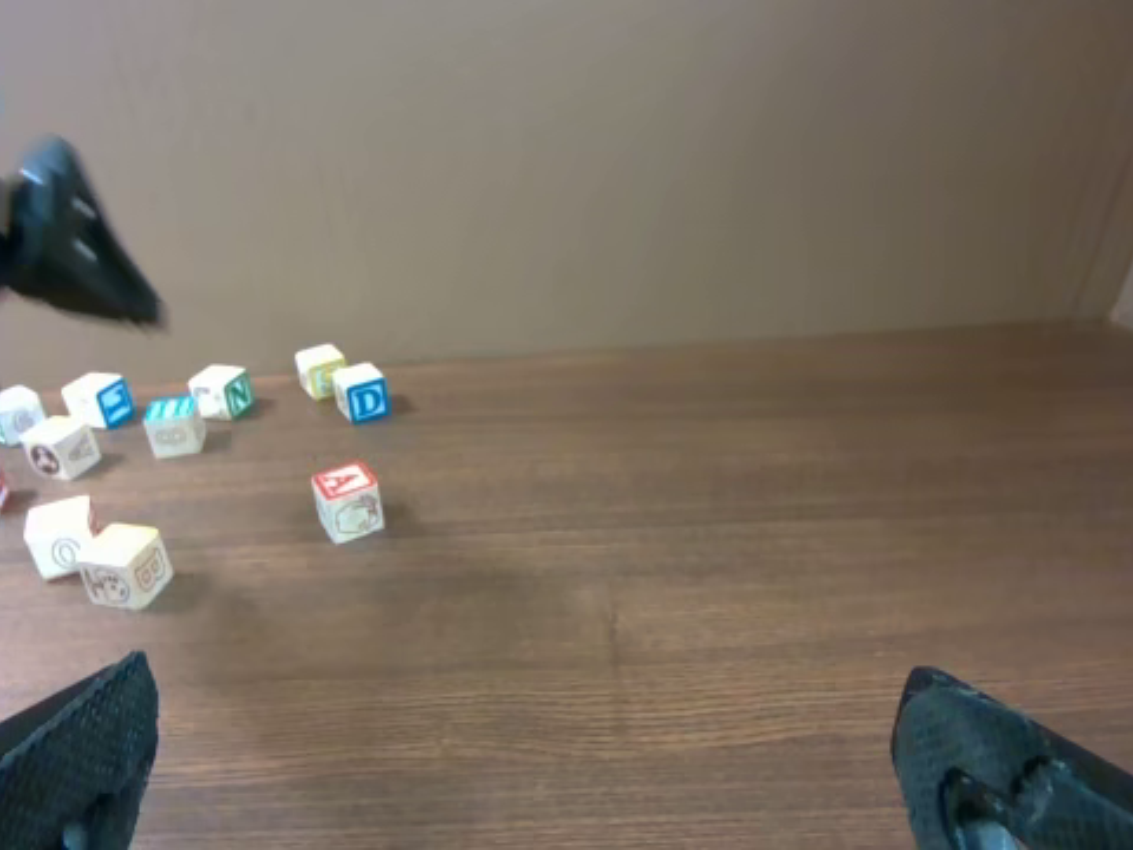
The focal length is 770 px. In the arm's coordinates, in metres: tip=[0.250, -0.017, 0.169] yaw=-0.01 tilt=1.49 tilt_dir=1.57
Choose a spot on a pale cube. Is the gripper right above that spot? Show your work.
Pale cube: at (121, 563)
Spot straight below the gripper: below the picture
Error right in the picture ≈ -0.207 m
Error up in the picture ≈ 0.224 m
Picture right, in the arm's axes = (cos(yaw), sin(yaw)) = (cos(-0.01), sin(-0.01)) = (1.000, -0.010)
Picture up, in the arm's axes = (-sin(yaw), cos(yaw)) = (0.010, 1.000)
Move = error right × picture right + error up × picture up = -0.207 × (1.000, -0.010) + 0.224 × (0.010, 1.000) = (-0.205, 0.226) m
New position = tip + move = (0.250, -0.017) + (-0.205, 0.226) = (0.045, 0.209) m
Length of the move = √((-0.205)² + 0.226²) = 0.305 m
Lined up (within 0.02 m)? 0.305 ≥ 0.02, so no
